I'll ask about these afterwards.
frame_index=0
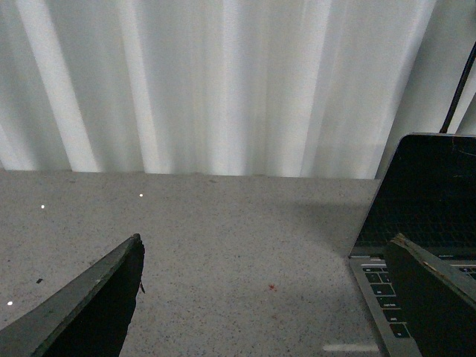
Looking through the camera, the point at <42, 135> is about 62.4 cm away.
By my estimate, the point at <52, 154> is 64.9 cm from the camera.
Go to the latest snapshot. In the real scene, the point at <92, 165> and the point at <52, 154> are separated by 10.1 cm, point to point.
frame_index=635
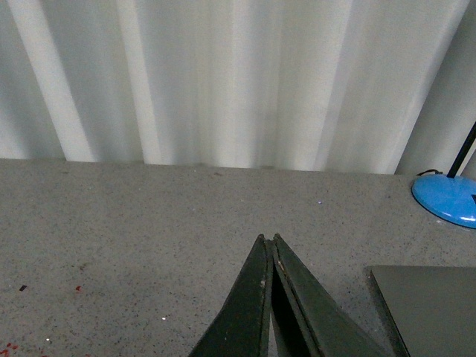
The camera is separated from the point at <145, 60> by 46.8 cm.
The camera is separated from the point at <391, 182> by 56.5 cm.
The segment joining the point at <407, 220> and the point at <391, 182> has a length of 11.3 cm.
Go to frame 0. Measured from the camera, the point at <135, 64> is 51.6 cm away.
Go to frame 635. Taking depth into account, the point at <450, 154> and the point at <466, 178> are 5.2 cm apart.
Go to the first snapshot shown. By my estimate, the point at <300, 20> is 48.0 cm from the camera.
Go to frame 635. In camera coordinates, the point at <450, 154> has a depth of 55.6 cm.
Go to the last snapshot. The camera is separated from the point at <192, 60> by 48.7 cm.
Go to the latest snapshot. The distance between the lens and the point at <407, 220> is 47.2 cm.
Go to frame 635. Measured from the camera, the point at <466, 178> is 53.9 cm away.
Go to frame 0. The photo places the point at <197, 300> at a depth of 36.8 cm.
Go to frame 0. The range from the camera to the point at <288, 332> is 33.6 cm.
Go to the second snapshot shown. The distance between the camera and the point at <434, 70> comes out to 47.1 cm.
